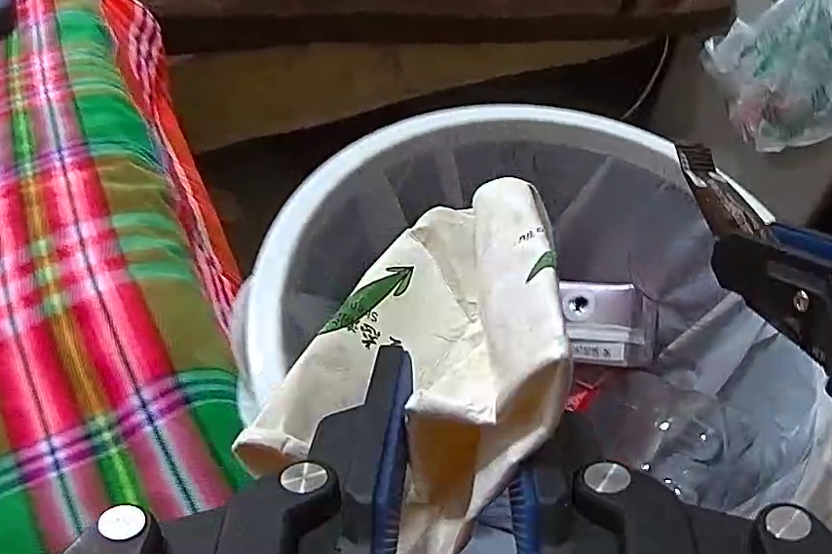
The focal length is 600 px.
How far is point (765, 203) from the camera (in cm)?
95.4
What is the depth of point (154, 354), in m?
0.17
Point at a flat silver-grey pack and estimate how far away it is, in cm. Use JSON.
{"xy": [597, 319], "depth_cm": 25.6}
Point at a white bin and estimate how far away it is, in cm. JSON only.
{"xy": [310, 227], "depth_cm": 22.4}
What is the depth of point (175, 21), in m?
0.53
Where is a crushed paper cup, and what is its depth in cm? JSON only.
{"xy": [456, 334], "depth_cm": 11.3}
